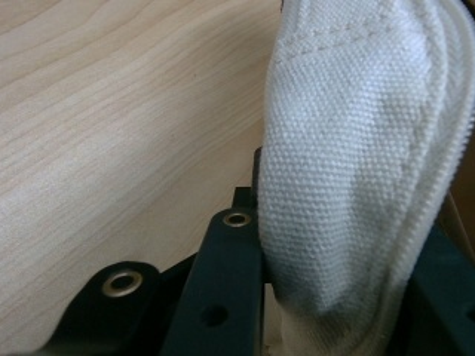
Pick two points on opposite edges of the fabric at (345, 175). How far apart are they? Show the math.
True size ≈ 3.8 cm
Edges: (261, 168), (448, 184)
Size in pixels = sqrt((448 - 261)^2 + (184 - 168)^2) = 188 px
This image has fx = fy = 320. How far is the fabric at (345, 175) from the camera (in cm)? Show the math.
Distance = focal length * true size / size in pixels = 320 * 3.8 / 188 = 6.5 cm
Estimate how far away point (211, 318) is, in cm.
5.4
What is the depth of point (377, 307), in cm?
6.7
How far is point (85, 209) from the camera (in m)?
0.12
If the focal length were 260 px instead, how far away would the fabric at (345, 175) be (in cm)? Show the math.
Distance = focal length * true size / size in pixels = 260 * 3.8 / 188 = 5.3 cm
